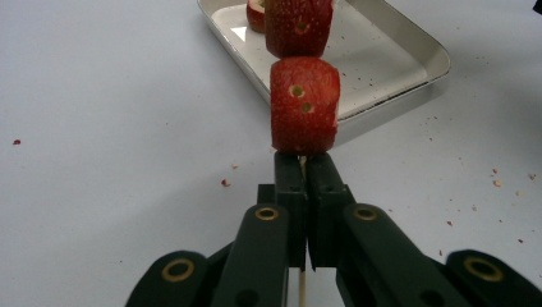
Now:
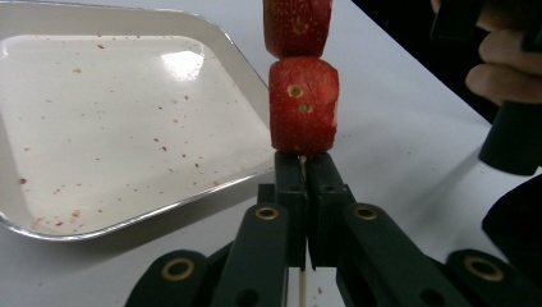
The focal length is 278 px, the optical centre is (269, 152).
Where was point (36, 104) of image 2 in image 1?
[252, 51]
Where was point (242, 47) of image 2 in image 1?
out of view
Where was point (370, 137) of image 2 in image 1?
[503, 56]
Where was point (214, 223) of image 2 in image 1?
[396, 124]
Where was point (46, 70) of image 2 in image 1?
[246, 29]
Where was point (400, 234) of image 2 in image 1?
on the gripper
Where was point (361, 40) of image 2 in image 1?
out of view
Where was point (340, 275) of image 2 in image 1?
on the gripper
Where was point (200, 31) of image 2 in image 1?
out of view
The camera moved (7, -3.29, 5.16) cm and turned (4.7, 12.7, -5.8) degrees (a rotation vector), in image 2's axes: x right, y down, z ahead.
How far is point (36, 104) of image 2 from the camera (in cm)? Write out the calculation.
In image 1: (252, 51)
Lens distortion: small
With the camera's turn undone = (252, 51) rotated by (-4.7, -12.7, 5.8) degrees = (199, 69)
Parallax in x = 199 - 36 = 163 px
Pixels from centre = 199 - 269 = -70 px
Depth = (focal length * move right - pixels from centre * move ahead) / parallax = (278 * 7 - (-70) * 5.16) / 163 = (1946 - (-361.2)) / 163 = 2307.2 / 163 = 14.2 cm
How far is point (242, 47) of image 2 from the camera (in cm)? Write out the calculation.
In image 1: out of view, so can't triangulate
Estimated depth ≈ 25.1 cm
